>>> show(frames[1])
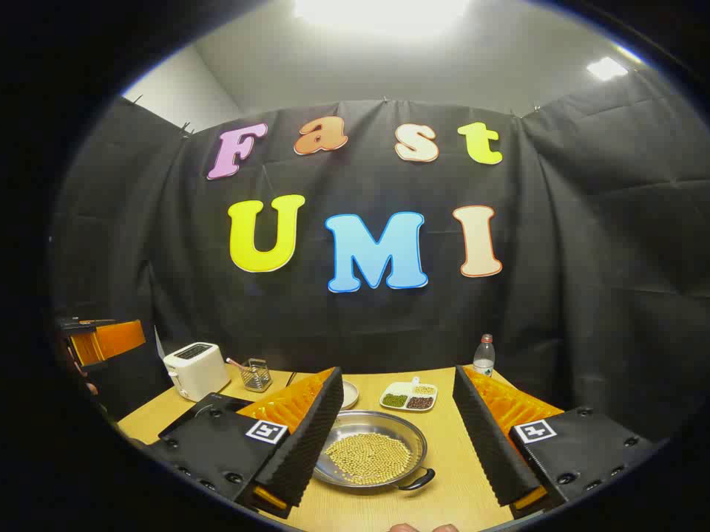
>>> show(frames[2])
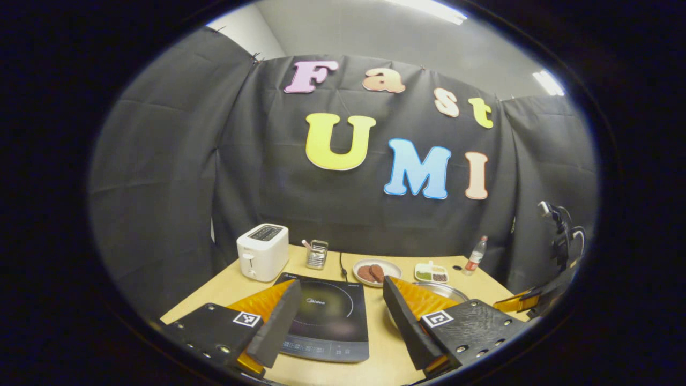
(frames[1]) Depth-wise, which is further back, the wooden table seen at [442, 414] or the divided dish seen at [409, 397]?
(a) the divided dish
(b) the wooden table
(a) the divided dish

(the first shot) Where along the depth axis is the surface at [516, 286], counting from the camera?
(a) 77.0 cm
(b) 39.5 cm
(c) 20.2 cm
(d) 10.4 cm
(a) 77.0 cm

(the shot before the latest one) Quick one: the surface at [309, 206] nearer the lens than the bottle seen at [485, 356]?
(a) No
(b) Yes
(a) No

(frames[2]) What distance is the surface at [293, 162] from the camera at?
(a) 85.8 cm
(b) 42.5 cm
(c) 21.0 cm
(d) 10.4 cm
(a) 85.8 cm

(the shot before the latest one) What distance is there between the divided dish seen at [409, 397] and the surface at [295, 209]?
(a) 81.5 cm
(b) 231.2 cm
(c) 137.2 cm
(a) 81.5 cm

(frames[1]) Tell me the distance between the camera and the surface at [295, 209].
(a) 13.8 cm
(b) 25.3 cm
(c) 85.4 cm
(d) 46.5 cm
(c) 85.4 cm

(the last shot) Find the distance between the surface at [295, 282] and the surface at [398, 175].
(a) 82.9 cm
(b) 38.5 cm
(a) 82.9 cm

